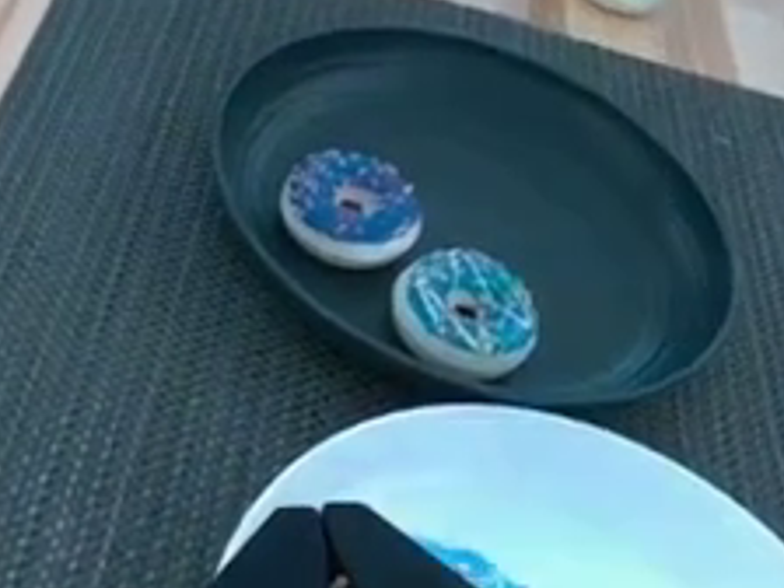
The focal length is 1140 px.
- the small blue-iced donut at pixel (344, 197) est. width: 49 millimetres
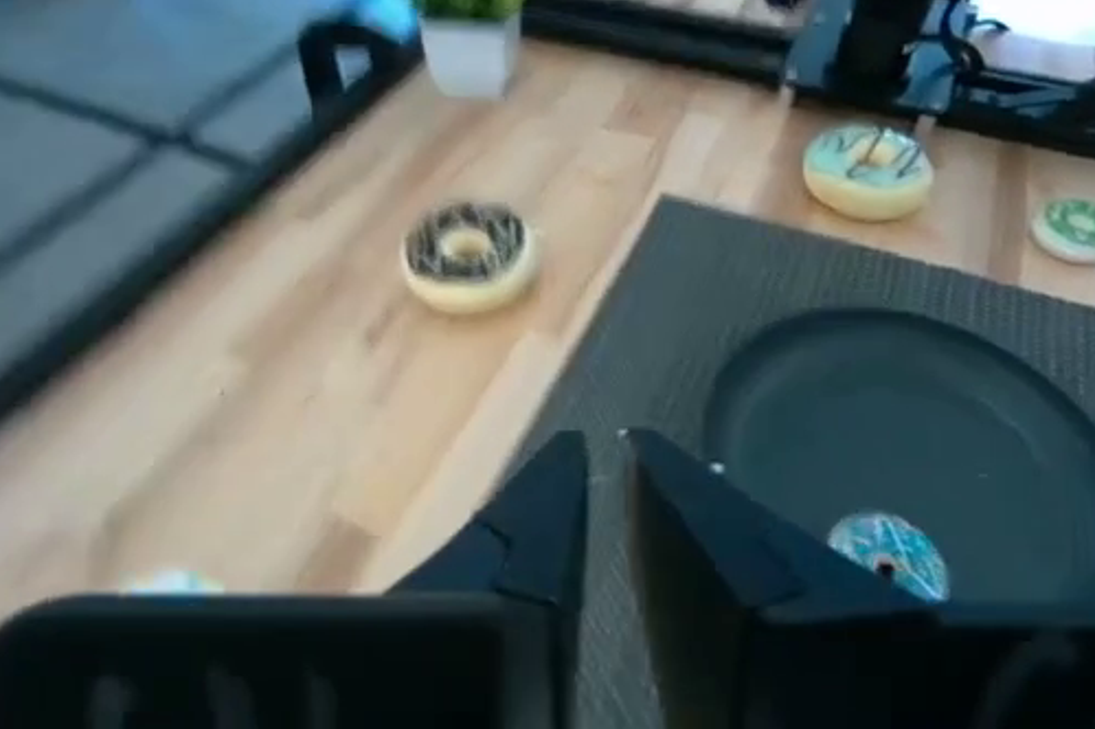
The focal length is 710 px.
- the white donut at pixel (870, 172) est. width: 83 millimetres
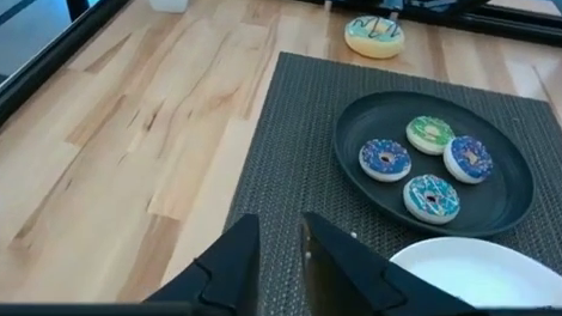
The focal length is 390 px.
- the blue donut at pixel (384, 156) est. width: 50 millimetres
